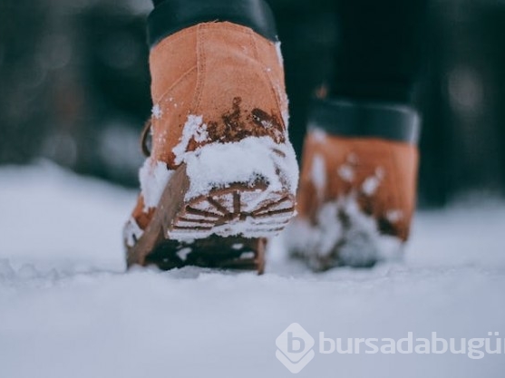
Let me know whether the brown boot at pixel (213, 152) exceeds 61 millimeters in width.
Yes.

